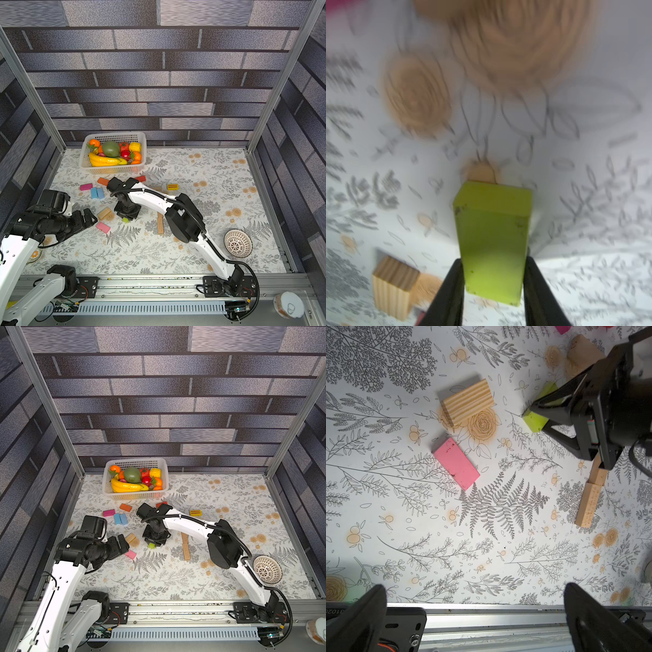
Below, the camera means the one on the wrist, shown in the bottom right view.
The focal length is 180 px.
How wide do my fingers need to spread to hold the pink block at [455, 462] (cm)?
2.8
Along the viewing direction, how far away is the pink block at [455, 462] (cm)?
22.4
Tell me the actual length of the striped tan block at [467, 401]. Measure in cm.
6.2
